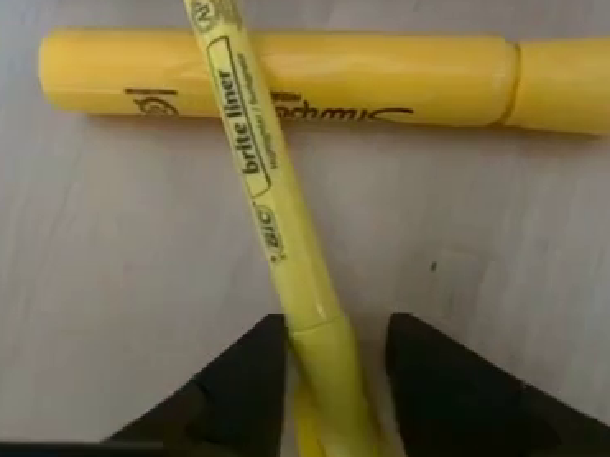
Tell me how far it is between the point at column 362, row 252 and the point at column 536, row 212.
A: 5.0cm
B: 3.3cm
B
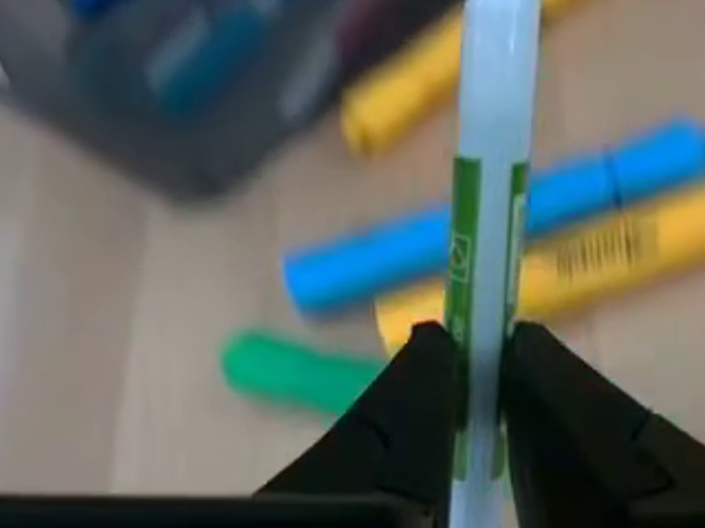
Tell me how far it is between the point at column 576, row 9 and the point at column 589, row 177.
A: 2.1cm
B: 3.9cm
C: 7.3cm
C
